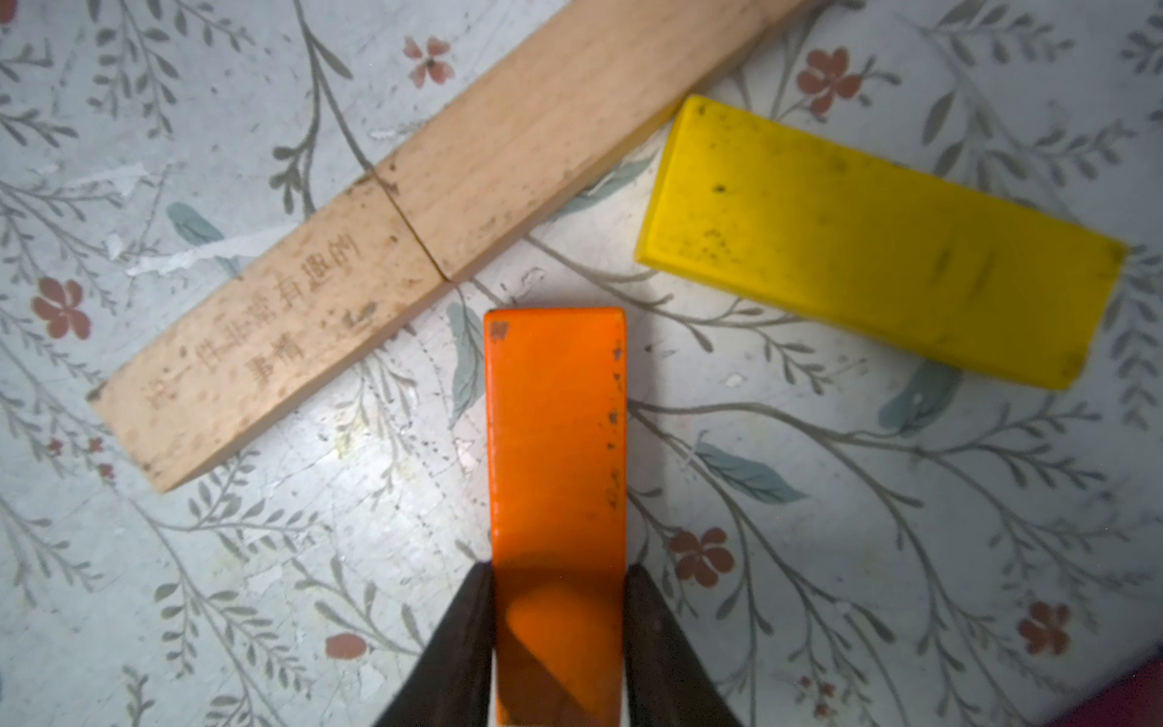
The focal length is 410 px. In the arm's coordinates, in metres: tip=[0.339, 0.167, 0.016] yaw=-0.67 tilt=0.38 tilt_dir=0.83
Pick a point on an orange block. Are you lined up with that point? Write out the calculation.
Orange block: pixel (558, 440)
Spot straight below the gripper: (565, 589)
Offset right in the picture: about -0.002 m
Offset up in the picture: about 0.035 m
Picture right, in the arm's axes = (cos(yaw), sin(yaw)) = (cos(-0.67), sin(-0.67)) = (0.784, -0.621)
Picture up, in the arm's axes = (-sin(yaw), cos(yaw)) = (0.621, 0.784)
Move = offset right * picture right + offset up * picture up = -0.002 * (0.784, -0.621) + 0.035 * (0.621, 0.784) = (0.020, 0.029) m
Goal = tip + move = (0.339, 0.167) + (0.020, 0.029) = (0.359, 0.196) m
Length of the move = sqrt(0.020^2 + 0.029^2) = 0.035 m
Lined up (within 0.02 m)? 0.035 >= 0.02, so no
